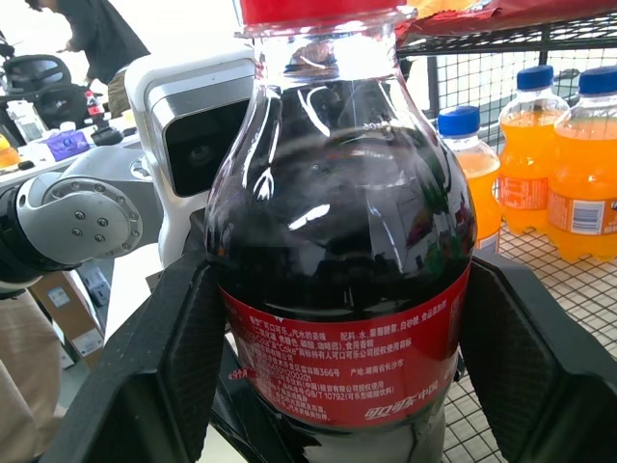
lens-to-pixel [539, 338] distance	6.1 centimeters
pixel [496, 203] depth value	29.8 centimeters
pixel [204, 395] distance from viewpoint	6.9 centimeters
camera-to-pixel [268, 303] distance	6.8 centimeters
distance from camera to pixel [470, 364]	7.8 centimeters
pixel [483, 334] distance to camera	7.5 centimeters
